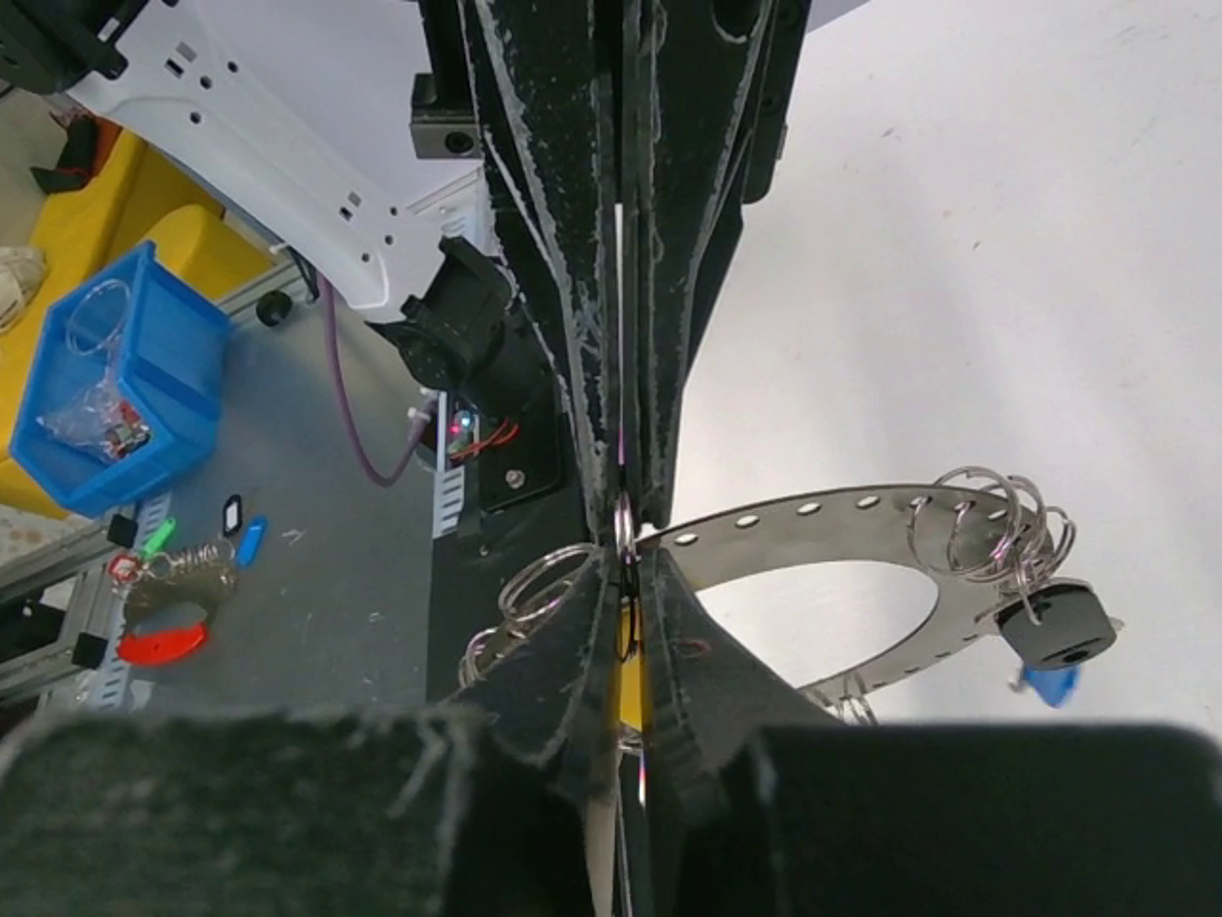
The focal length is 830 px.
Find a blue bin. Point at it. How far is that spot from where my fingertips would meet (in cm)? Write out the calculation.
Where the fingertips would meet: pixel (632, 564), depth ≈ 14.9 cm
Blue bin: pixel (174, 329), depth ≈ 83.9 cm
Forward = object depth - fingertip depth = 83.9 - 14.9 = 69.0 cm
Right of the fingertips ≈ -47.5 cm
Down from the fingertips ≈ -15.7 cm
Distance = √(forward² + right² + down²) = √(69.0² + (-47.5)² + (-15.7)²) = 85.2 cm
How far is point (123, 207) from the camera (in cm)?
263.5
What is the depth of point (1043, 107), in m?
0.543
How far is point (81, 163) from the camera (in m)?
2.864
